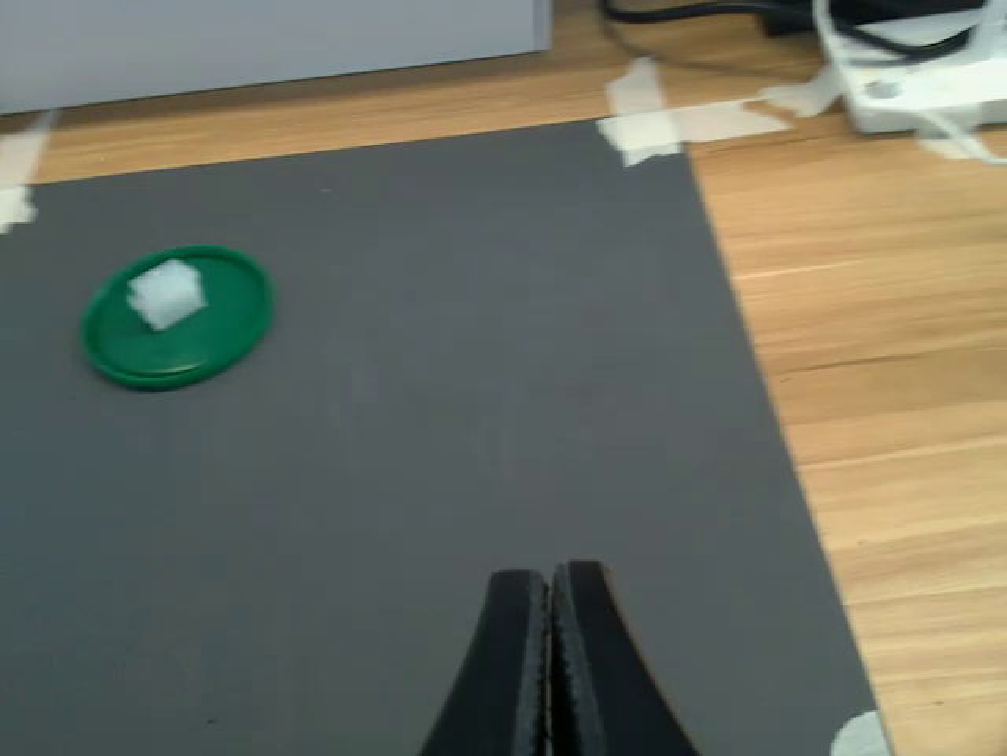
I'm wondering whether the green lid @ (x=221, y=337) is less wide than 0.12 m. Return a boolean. True
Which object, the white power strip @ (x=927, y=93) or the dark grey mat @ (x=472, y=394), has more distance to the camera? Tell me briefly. I'd go with the white power strip.
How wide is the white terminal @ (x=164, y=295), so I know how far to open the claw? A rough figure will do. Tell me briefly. Maybe 0.03 m.
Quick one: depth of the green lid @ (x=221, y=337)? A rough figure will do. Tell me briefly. Close to 0.45 m.
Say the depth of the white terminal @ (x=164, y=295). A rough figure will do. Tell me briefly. 0.45 m or so.
